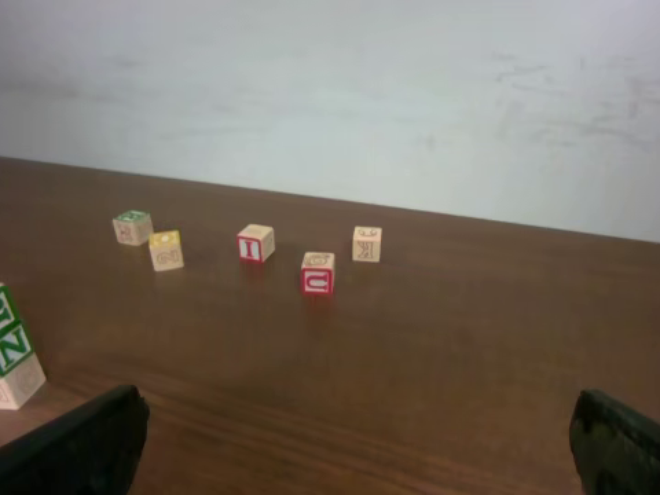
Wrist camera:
The camera's distance to the spot at (446, 187) comes out to 599 millimeters.
From the lens, the spot at (190, 286) is about 457 millimeters away.
When the spot at (521, 145) and the spot at (173, 142) are compared by camera distance, the farther is the spot at (173, 142).
